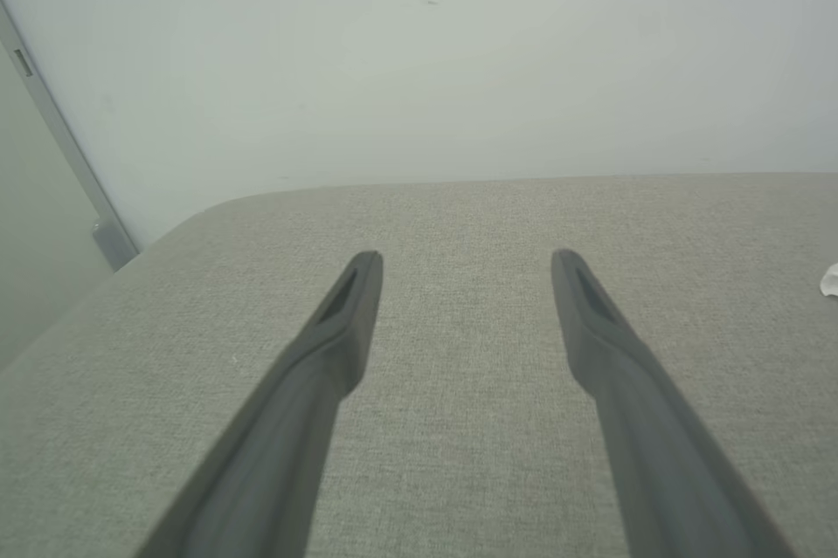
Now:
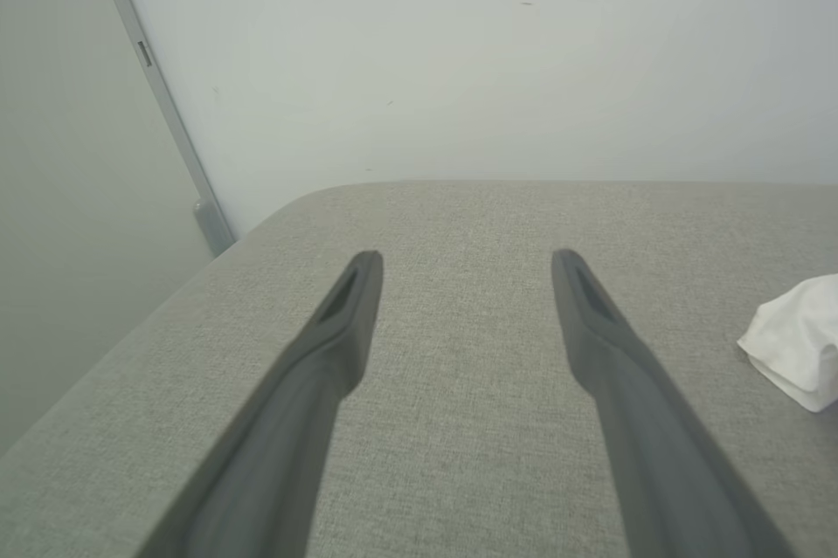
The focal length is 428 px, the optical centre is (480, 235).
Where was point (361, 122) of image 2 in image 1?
[270, 129]
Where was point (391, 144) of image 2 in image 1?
[305, 150]
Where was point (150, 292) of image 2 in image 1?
[45, 324]
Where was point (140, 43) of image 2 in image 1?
[17, 51]
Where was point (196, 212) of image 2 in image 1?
[94, 233]
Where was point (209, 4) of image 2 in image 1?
[92, 7]
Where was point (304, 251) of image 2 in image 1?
[194, 270]
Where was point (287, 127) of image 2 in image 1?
[191, 136]
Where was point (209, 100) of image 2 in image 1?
[100, 111]
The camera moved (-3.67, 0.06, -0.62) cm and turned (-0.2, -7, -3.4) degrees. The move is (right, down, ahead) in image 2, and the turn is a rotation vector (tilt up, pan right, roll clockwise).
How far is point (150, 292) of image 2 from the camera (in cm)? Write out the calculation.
Match in image 1: (45, 324)
Lens distortion: too large to triangulate
Depth by eye ≈ 71.3 cm
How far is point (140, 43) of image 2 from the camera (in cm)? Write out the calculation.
Match in image 1: (17, 51)
Lens distortion: too large to triangulate
Depth by eye ≈ 65.4 cm
